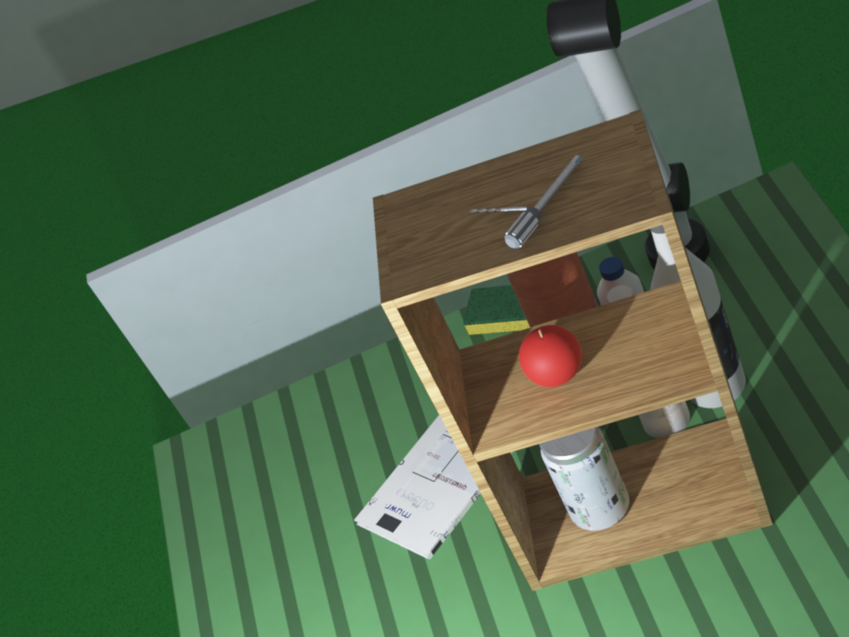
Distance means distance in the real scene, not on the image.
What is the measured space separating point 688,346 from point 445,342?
26.3 cm

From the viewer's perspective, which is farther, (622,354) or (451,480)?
(451,480)

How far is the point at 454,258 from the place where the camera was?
1.48 m

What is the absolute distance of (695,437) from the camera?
186.3cm

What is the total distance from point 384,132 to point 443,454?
75.36 inches

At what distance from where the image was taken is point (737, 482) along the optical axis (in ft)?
5.89

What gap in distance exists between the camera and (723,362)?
6.069 ft

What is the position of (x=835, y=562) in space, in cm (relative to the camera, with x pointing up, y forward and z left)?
(-27.0, 169.2, -45.4)

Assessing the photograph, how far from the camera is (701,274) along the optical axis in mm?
1772

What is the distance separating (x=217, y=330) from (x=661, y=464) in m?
0.84

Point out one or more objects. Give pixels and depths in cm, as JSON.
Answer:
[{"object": "screwdriver", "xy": [534, 213], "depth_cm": 146.1}]

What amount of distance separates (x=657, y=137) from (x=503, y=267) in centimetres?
98.7

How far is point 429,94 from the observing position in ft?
12.58

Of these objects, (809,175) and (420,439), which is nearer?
(420,439)

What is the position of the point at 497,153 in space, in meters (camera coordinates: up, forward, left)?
(0.249, 2.317, -0.110)

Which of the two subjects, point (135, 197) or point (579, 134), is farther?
point (135, 197)

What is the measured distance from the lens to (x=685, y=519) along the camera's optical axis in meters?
1.79

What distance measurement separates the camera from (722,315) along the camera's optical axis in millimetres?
1816
